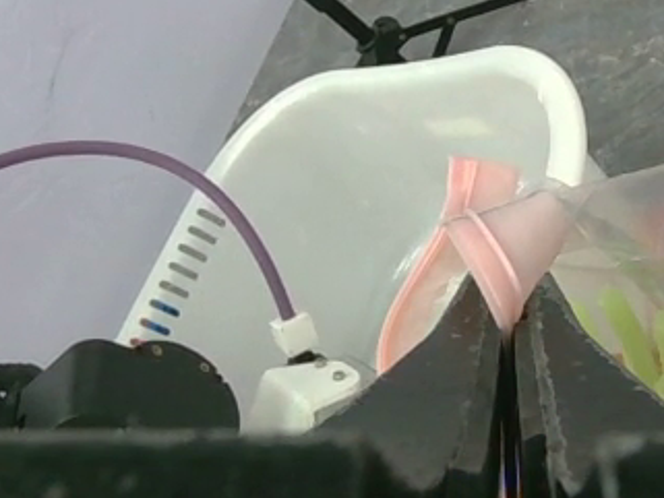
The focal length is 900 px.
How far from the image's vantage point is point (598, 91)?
1.854 feet

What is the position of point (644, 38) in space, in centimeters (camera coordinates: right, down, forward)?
(20.6, -13.9, 55.7)

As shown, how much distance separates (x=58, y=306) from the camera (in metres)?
0.917

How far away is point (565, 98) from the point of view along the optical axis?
1.200 feet

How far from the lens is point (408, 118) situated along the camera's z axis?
1.693 feet

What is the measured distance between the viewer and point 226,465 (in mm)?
37

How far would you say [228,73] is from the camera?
1.018 metres

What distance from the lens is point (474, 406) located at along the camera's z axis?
8.8cm

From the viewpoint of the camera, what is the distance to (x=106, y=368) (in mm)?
358

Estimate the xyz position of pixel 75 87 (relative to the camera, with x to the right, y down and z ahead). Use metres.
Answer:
(-0.240, -0.158, 0.919)

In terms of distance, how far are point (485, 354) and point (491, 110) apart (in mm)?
368

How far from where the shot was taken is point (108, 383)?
0.355 meters

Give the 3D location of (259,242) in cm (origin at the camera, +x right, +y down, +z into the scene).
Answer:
(-4.0, -0.5, 55.7)
